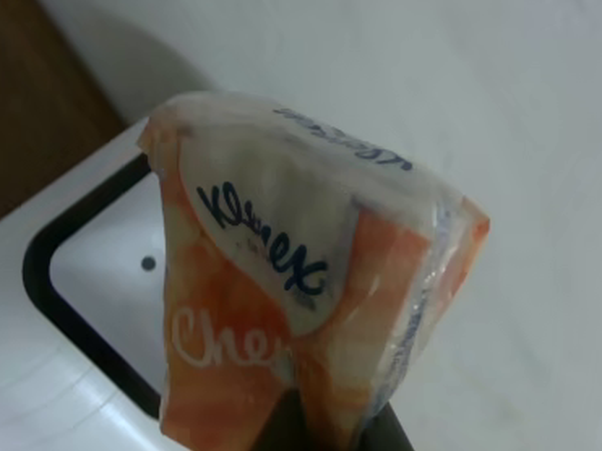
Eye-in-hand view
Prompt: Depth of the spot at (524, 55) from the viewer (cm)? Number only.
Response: 18.0

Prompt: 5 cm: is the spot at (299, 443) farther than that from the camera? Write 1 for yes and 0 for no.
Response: 1

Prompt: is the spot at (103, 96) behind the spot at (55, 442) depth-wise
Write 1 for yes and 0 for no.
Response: 1

